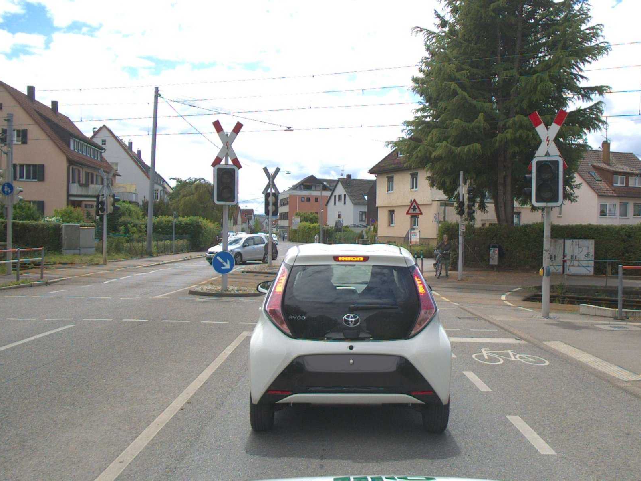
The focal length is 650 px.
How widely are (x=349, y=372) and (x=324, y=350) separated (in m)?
0.26

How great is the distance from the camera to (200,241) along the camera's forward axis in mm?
55429

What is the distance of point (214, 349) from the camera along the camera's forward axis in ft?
29.8

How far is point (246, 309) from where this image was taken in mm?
13933

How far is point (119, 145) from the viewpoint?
8069cm

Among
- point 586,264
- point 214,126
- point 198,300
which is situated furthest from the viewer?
point 586,264

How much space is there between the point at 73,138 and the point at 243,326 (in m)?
51.8

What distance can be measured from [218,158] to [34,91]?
48.8 m

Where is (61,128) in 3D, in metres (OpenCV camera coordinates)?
(-22.49, -9.28, 57.37)

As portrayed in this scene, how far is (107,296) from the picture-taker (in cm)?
1665

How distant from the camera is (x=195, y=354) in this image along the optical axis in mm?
8601

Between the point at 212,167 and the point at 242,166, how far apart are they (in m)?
0.90

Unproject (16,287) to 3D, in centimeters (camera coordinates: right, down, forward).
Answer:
(-855, 127, 1863)

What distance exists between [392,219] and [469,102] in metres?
31.7

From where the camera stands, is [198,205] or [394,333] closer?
[394,333]

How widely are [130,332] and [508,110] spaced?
2358 centimetres

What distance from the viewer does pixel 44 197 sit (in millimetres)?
54315

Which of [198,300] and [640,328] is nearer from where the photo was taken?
[640,328]

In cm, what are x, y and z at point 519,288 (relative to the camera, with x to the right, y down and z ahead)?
(690, 160, 2219)

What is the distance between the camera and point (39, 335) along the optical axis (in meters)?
10.2

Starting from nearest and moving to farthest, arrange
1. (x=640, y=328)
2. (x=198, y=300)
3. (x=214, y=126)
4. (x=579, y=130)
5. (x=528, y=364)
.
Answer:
(x=528, y=364)
(x=640, y=328)
(x=198, y=300)
(x=214, y=126)
(x=579, y=130)

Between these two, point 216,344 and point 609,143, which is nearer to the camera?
point 216,344

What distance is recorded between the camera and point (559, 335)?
1051cm
